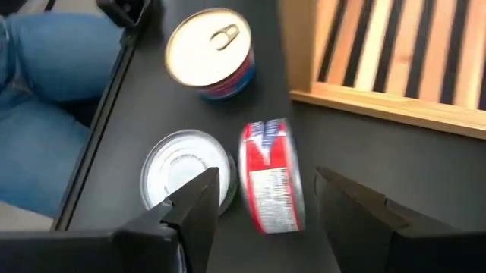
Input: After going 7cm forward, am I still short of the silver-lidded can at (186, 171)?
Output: Yes
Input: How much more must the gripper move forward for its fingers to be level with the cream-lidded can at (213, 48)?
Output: 15.2cm
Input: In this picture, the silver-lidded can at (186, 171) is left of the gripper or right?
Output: Left
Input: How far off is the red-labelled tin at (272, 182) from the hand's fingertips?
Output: 4.4cm
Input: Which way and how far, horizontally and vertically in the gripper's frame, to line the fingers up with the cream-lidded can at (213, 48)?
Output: Left by 3.7cm and up by 5.2cm
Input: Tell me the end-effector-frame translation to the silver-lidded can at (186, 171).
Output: Left by 6.0cm, down by 5.0cm and forward by 10.0cm
